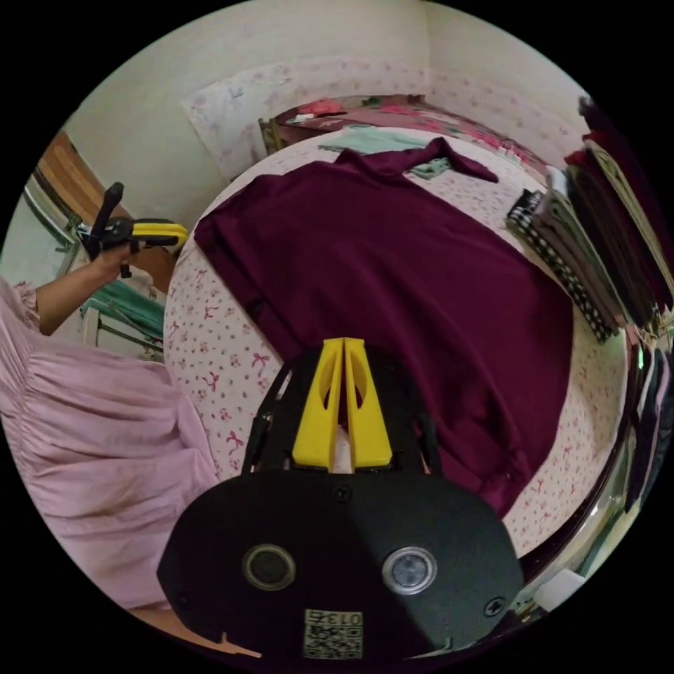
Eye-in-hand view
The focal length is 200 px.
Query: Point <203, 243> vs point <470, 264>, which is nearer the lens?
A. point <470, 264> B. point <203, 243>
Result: A
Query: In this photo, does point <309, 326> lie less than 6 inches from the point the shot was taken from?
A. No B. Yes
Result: A
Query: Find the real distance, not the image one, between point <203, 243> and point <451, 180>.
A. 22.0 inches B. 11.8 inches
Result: A
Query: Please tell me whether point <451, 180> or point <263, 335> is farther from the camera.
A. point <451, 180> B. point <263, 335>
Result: A
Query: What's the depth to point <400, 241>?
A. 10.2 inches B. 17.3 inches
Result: A
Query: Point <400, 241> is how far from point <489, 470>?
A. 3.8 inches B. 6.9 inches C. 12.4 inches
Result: C
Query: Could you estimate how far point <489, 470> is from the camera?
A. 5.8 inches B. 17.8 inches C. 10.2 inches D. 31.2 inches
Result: A
